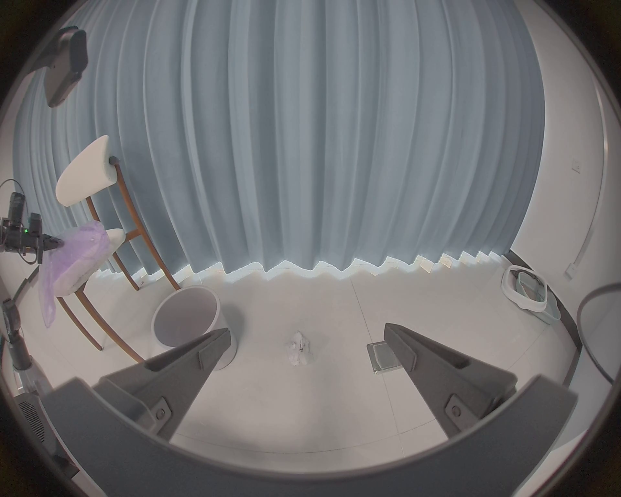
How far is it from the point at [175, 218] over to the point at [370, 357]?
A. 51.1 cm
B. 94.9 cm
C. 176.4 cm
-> B
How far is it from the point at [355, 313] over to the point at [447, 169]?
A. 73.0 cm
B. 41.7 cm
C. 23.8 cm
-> A
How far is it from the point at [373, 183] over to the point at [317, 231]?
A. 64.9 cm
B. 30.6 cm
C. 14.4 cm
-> B
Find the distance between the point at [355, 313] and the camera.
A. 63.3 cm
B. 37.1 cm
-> A
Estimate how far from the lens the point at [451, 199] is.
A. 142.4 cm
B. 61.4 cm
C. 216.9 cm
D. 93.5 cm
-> B
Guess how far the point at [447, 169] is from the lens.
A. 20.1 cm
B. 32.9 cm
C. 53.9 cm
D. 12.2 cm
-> C
